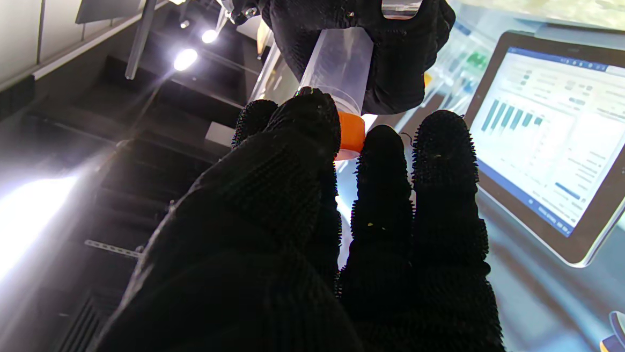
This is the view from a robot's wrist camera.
[INFO] depth of the spot at pixel column 31, row 221: 2.1 m
[INFO] depth of the spot at pixel column 19, row 339: 1.8 m
[INFO] depth of the spot at pixel column 5, row 158: 2.8 m
[INFO] depth of the spot at pixel column 145, row 192: 3.2 m
[INFO] depth of the spot at pixel column 218, row 80: 4.5 m
[INFO] the spot at pixel column 145, row 192 distance from the spot at pixel column 383, row 217: 3.6 m
[INFO] line length the spot at pixel column 19, row 339 to the spot at pixel column 218, row 80: 3.7 m
